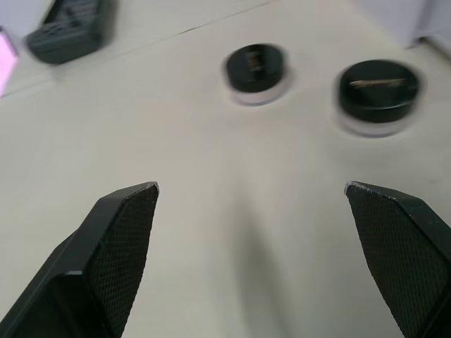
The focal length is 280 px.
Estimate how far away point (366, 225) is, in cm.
8.7
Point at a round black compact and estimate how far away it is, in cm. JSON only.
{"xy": [379, 89], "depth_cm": 17.8}
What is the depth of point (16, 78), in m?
0.40
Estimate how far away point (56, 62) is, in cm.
35.8
